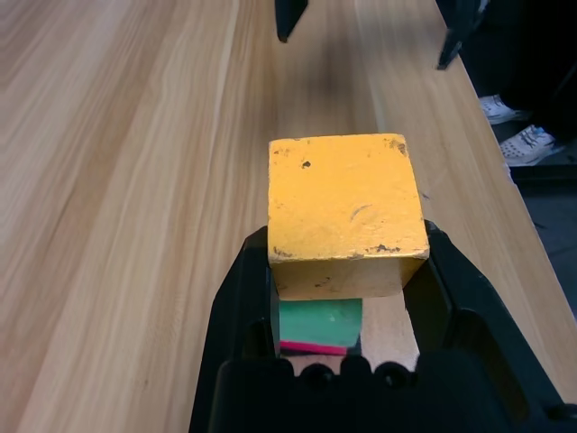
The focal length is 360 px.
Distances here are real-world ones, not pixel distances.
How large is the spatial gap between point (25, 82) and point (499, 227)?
18.41 inches

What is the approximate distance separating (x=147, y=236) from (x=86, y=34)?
12.51 inches

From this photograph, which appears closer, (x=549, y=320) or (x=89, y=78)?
(x=549, y=320)

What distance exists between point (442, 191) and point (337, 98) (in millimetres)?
130

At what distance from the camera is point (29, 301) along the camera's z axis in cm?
23.3

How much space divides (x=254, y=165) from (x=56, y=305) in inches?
6.68

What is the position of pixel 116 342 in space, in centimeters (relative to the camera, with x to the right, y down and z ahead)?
(-10.5, 7.5, 21.5)

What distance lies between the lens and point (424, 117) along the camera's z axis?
0.304m

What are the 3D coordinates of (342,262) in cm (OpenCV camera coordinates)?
(1.4, 1.1, 9.4)

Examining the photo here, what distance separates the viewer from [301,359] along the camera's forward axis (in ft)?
0.660

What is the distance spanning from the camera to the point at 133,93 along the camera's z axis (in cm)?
34.9

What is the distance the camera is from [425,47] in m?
0.362

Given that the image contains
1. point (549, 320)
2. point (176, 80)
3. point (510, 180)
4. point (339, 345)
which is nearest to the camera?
point (339, 345)

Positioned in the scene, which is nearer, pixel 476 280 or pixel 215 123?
pixel 476 280

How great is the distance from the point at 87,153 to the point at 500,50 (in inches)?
71.41

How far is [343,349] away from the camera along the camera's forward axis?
7.73 inches

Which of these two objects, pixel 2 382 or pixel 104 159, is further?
pixel 104 159

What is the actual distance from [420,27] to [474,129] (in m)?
0.161

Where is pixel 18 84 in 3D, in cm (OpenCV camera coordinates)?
(-28.5, -14.2, 37.1)

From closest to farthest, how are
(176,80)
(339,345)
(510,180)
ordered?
(339,345)
(510,180)
(176,80)

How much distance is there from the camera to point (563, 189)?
1108mm

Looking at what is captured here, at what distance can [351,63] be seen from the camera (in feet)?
1.160

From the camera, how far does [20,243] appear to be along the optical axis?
0.259 m
